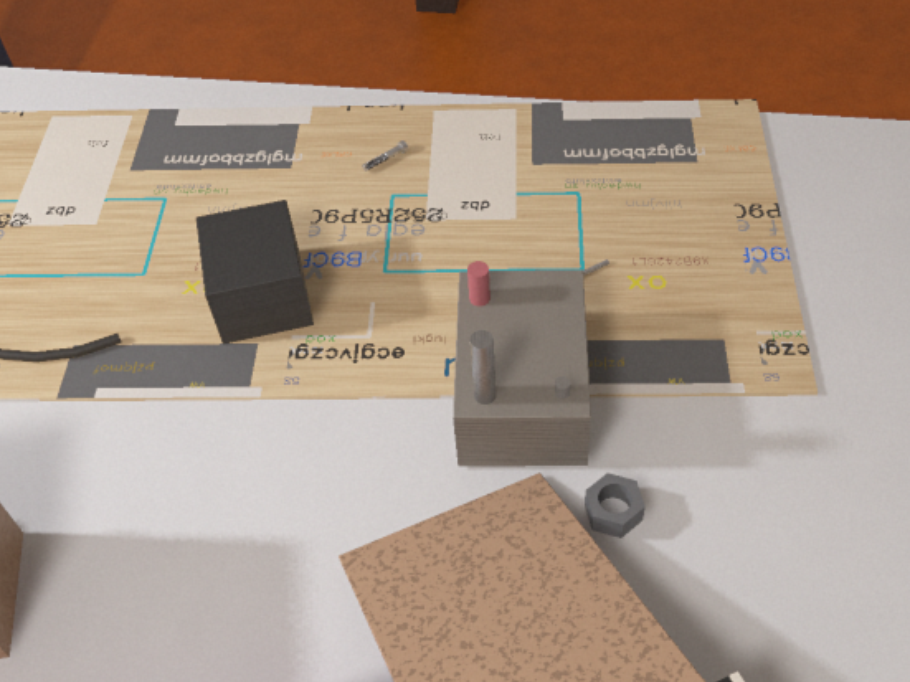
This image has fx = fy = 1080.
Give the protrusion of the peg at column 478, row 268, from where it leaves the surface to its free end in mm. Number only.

22

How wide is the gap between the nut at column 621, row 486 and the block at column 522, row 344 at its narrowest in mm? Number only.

14

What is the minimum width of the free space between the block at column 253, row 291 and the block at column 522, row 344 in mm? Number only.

84

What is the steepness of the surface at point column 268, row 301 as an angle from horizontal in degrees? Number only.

90

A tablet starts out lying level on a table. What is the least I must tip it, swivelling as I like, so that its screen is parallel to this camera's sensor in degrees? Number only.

39

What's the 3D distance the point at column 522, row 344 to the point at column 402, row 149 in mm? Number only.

210

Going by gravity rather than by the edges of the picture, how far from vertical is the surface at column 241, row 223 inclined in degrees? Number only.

90

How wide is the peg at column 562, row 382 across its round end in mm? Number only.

7

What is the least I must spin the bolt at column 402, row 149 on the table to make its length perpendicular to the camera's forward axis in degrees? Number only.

38

